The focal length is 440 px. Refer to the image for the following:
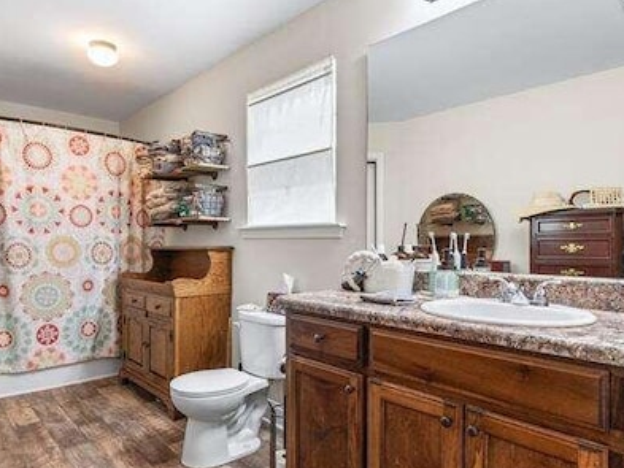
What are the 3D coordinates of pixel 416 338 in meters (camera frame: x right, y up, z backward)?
(0.31, -0.32, -1.33)

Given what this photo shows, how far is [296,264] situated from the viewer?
2.51m

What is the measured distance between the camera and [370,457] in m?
1.44

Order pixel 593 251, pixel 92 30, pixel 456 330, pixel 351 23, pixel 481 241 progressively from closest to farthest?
pixel 456 330
pixel 593 251
pixel 481 241
pixel 351 23
pixel 92 30

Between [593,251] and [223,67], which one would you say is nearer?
[593,251]

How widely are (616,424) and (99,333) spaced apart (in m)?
3.40

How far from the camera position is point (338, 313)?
155cm

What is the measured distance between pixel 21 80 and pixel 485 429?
3.94 meters

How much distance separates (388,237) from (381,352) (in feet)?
2.40

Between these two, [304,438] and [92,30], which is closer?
[304,438]

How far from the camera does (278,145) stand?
8.58 ft

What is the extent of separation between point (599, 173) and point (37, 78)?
12.3 feet

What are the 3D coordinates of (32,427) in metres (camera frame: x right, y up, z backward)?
(-1.68, -1.16, -2.49)

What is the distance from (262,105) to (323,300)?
1.50 m

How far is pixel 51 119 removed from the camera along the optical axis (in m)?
4.20

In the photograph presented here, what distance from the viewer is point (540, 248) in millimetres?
1615

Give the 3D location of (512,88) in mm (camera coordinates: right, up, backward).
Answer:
(726, 529, -1684)

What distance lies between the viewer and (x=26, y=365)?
303 cm

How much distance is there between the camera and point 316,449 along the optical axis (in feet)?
5.38

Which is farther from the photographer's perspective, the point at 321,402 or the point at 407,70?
the point at 407,70

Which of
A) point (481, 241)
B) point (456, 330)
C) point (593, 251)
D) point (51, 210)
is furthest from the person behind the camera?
point (51, 210)

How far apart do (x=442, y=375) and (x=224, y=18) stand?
2.28m

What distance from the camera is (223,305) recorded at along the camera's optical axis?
9.73 ft
